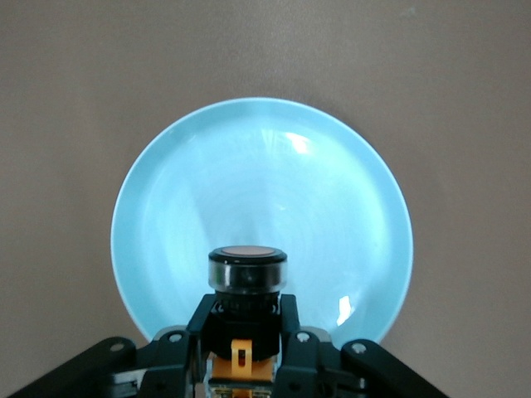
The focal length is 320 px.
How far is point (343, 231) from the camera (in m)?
0.206
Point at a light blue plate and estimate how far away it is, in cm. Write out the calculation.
Pixel: (268, 172)
Edges: (113, 214), (411, 226)
Size in pixels = √((411 − 113)² + (226 − 214)²) = 298 px
Physical size ≈ 18.1 cm
Depth = focal length × physical size / size in pixels = 320 × 18.1 / 298 = 19.4 cm
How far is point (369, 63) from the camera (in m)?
0.198
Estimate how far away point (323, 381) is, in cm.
10.6
